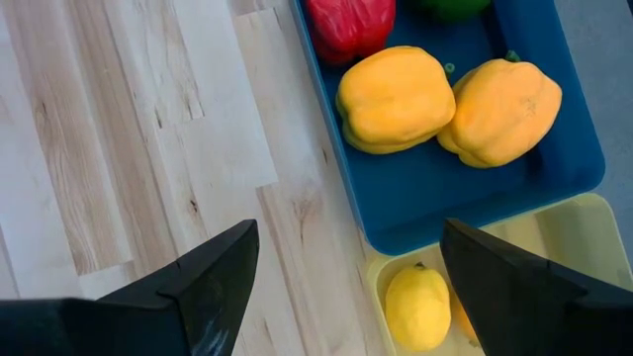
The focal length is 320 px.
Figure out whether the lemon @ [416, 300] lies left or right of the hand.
right
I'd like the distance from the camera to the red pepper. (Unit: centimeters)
about 22.4 centimeters
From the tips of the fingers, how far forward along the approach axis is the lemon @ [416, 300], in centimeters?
about 9.6 centimeters
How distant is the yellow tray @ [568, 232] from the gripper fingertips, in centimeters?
about 25.8 centimeters
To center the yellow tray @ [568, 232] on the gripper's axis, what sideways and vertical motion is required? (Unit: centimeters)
right 20.0 centimeters, down 8.0 centimeters
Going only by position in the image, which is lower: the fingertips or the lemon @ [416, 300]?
the lemon @ [416, 300]
